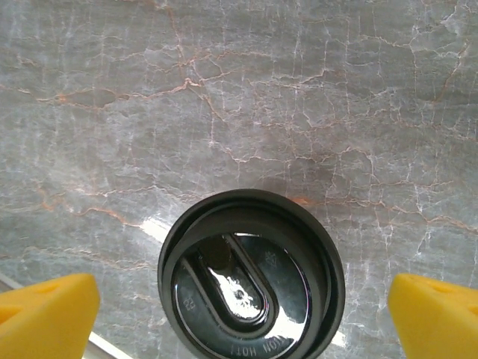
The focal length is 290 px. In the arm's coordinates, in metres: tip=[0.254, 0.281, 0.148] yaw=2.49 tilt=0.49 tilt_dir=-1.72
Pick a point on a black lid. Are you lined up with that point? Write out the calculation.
Black lid: pixel (251, 280)
Going straight down, the gripper lands at: (260, 260)
Offset right in the picture ≈ -0.004 m
Offset up in the picture ≈ -0.009 m
Picture right, in the arm's axes = (cos(yaw), sin(yaw)) = (cos(2.49), sin(2.49)) = (-0.795, 0.606)
Picture up, in the arm's axes = (-sin(yaw), cos(yaw)) = (-0.606, -0.795)
Move = offset right × picture right + offset up × picture up = -0.004 × (-0.795, 0.606) + (-0.009) × (-0.606, -0.795) = (0.009, 0.005) m
Goal = tip + move = (0.254, 0.281) + (0.009, 0.005) = (0.263, 0.286) m
Distance to move = √(0.009² + 0.005²) = 0.010 m
Lined up (within 0.02 m)? 0.010 < 0.02, so yes
